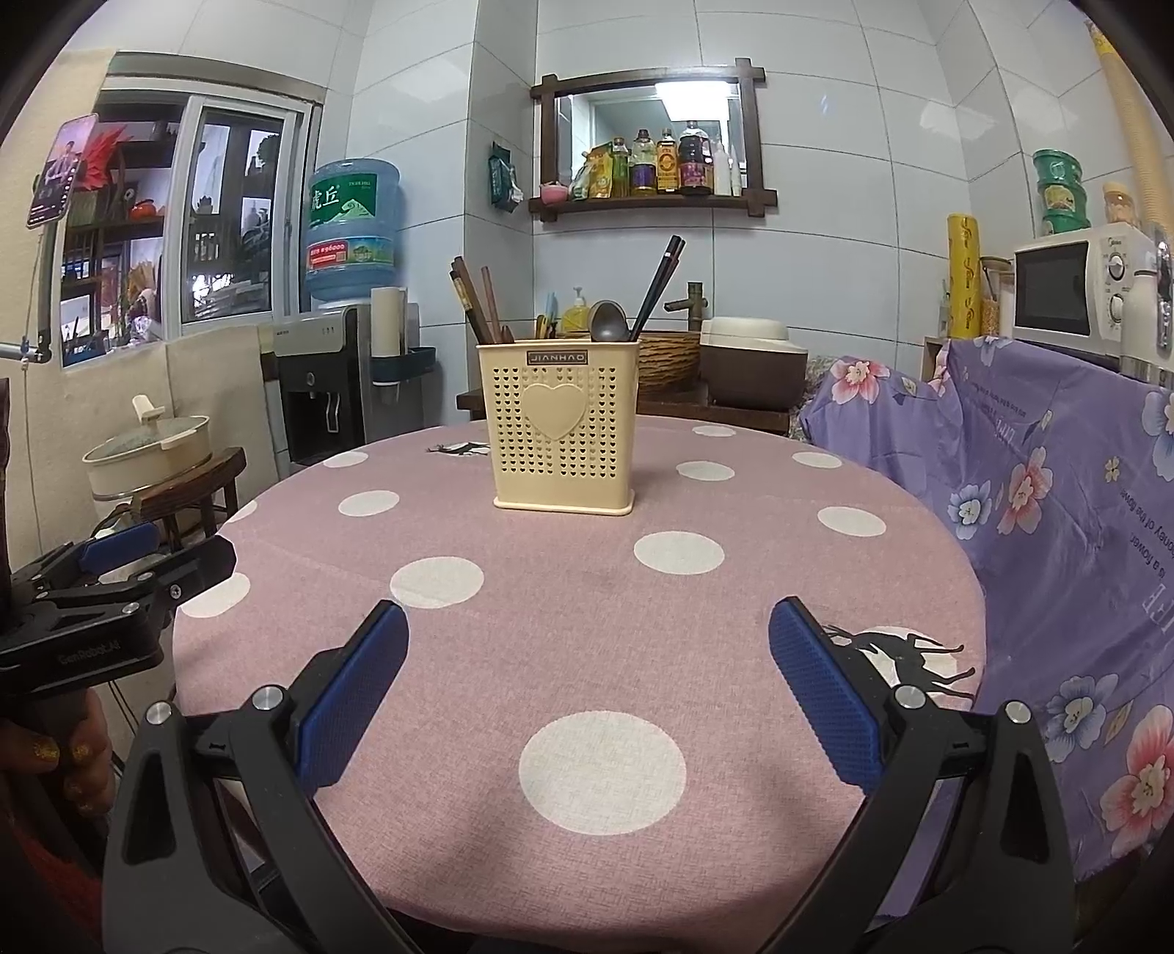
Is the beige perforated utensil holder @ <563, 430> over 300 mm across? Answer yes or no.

no

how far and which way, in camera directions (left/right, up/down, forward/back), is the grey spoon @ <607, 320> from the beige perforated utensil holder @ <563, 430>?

right: 39 mm, up: 103 mm, forward: 7 mm

